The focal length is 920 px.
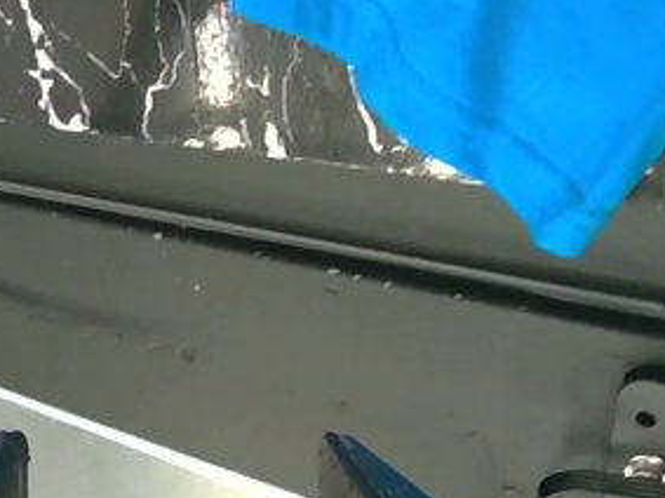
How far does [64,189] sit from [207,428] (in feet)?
0.445

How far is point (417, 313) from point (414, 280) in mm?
12

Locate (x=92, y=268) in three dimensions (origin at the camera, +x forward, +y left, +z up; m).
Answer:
(0.428, 0.114, -0.009)

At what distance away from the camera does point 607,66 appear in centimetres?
27.9

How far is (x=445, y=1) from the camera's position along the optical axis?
0.926 ft

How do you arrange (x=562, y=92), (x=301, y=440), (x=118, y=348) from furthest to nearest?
1. (x=118, y=348)
2. (x=301, y=440)
3. (x=562, y=92)

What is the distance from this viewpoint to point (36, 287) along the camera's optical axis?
454 mm

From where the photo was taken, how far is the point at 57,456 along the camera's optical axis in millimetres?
510

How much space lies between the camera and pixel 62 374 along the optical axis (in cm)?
47.3

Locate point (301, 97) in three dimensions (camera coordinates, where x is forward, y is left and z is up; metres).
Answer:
(0.337, 0.012, 0.054)

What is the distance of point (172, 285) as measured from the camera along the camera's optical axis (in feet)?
1.334

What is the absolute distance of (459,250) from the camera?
35.2cm

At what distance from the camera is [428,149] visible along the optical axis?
300 millimetres

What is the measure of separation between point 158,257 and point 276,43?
4.68 inches

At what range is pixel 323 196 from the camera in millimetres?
370

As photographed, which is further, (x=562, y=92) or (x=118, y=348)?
(x=118, y=348)

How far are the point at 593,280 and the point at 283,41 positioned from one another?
0.444ft

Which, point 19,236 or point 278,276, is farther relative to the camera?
point 19,236

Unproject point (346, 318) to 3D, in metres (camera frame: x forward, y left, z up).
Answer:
(0.366, -0.005, -0.028)

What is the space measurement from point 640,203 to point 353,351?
0.393ft

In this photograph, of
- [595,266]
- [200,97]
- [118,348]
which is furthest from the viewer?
[118,348]

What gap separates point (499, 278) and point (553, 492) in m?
0.077
